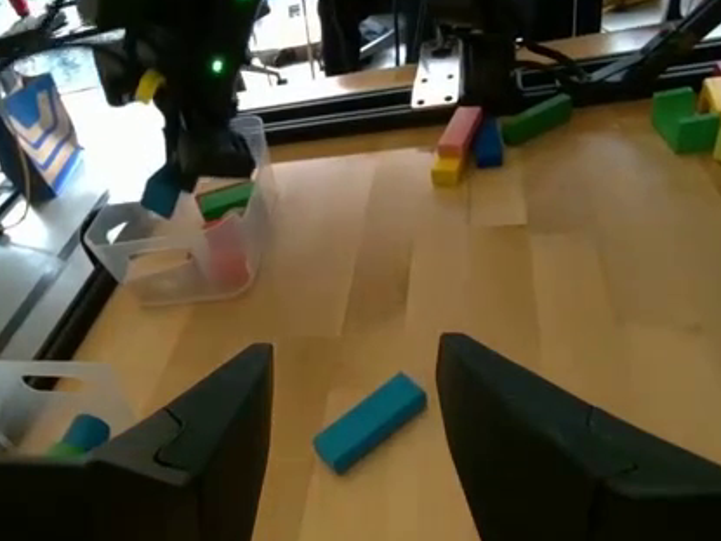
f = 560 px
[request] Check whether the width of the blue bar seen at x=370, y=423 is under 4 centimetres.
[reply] Yes.
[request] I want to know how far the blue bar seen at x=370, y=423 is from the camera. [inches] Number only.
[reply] 13.9
